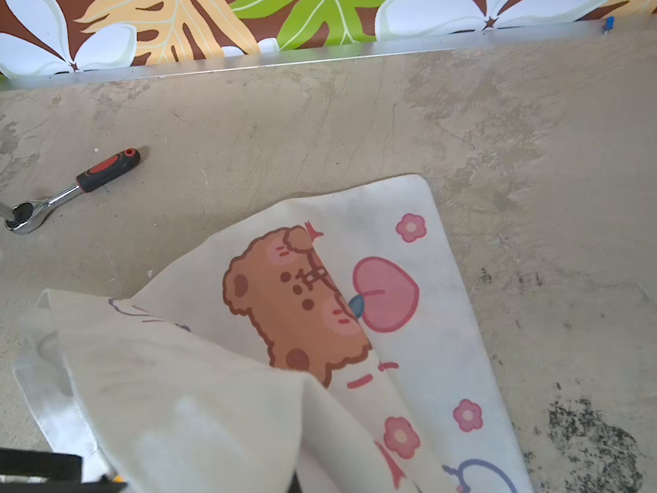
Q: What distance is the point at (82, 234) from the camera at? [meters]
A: 0.315 m
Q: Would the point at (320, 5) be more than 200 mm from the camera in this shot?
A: Yep
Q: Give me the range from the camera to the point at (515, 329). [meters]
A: 0.282 m
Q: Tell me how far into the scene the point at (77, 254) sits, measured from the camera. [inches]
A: 12.1 in
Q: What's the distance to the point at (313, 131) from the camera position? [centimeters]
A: 35.6 cm
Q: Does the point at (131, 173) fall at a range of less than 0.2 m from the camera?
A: Nope
